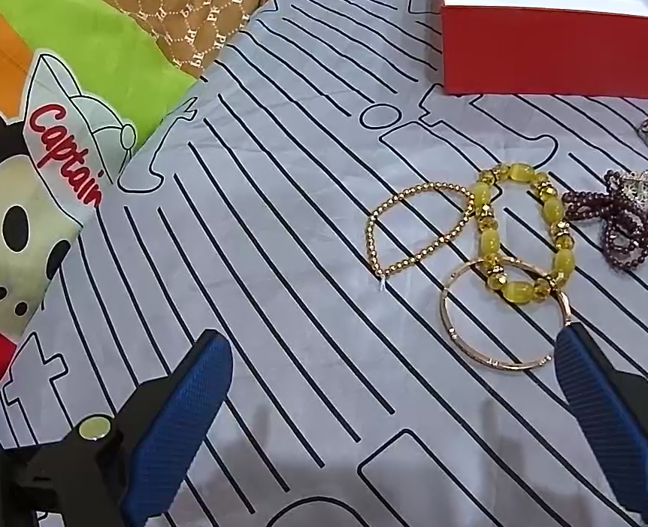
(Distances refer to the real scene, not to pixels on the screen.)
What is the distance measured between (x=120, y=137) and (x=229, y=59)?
112mm

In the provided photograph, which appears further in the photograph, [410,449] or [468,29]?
[468,29]

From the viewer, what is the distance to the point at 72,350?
0.225m

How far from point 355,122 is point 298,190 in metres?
0.060

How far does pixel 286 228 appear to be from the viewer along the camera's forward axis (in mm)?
248

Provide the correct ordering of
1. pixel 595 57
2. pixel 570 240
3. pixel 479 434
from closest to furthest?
1. pixel 479 434
2. pixel 570 240
3. pixel 595 57

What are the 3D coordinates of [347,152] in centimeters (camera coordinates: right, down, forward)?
(1.3, -6.6, 26.8)

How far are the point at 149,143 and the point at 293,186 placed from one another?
12.2cm

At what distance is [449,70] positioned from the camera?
0.264 metres

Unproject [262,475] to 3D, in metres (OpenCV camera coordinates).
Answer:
(-0.029, 0.092, 0.185)

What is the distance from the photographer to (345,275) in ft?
0.747

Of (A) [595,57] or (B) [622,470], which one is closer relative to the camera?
(B) [622,470]

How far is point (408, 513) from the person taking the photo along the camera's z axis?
0.539ft

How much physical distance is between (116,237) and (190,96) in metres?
0.134

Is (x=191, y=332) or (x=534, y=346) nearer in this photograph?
(x=534, y=346)

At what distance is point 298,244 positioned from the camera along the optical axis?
24.3 cm

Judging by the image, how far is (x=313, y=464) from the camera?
0.184 meters

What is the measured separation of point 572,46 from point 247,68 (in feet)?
0.781

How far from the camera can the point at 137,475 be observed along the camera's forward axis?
0.072 m

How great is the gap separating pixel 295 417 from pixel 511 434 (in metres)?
0.092

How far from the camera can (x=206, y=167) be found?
279 mm

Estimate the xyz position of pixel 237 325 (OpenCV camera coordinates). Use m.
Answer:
(-0.043, 0.031, 0.225)

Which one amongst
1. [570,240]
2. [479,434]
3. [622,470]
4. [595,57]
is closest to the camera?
[622,470]
